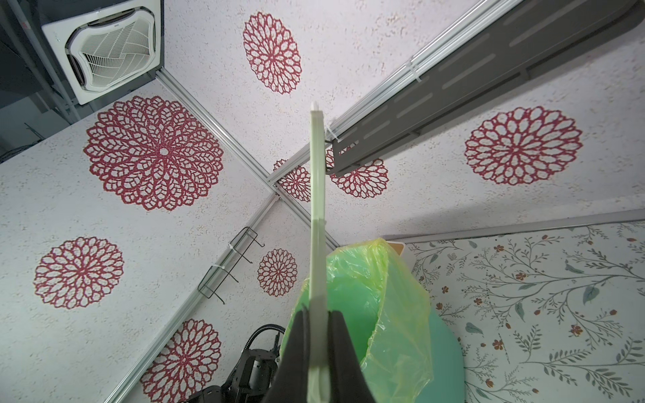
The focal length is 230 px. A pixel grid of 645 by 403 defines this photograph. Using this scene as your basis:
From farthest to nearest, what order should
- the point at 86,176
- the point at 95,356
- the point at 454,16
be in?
the point at 86,176, the point at 95,356, the point at 454,16

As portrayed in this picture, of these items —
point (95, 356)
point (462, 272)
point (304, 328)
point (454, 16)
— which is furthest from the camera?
point (95, 356)

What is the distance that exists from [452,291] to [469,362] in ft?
0.449

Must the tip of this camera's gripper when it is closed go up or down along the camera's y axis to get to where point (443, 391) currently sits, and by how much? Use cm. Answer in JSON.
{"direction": "down", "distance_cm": 22.0}

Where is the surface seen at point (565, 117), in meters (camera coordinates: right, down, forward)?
(0.406, -0.123, 0.372)

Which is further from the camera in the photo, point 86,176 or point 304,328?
point 86,176

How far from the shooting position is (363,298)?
0.484m

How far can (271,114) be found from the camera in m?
0.695

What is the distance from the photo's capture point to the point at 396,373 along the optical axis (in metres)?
0.272

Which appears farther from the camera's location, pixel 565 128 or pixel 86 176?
pixel 86 176

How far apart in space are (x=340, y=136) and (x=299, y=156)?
19.9cm

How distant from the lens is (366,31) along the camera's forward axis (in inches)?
16.42

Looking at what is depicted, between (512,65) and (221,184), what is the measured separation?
84.9 cm

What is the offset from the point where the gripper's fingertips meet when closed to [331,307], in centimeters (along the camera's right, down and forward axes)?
(2.3, 16.7, 37.9)

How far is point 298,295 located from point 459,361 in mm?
641

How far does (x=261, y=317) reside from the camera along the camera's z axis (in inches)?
32.79

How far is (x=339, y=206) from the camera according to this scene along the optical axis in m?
0.856

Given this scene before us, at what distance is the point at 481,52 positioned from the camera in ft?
1.054

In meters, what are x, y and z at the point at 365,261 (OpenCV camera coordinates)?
(0.080, 0.108, 0.403)

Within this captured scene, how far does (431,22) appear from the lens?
361 mm

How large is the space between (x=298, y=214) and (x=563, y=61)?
2.838 feet

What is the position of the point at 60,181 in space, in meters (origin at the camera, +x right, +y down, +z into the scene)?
(-0.714, -0.038, 0.617)

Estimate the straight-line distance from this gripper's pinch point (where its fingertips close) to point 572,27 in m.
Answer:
0.379

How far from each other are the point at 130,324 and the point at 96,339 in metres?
0.070

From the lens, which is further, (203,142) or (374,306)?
(203,142)

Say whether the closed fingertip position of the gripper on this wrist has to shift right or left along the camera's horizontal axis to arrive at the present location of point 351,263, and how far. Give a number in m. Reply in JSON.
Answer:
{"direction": "right", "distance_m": 0.060}

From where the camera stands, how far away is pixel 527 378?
34.5 centimetres
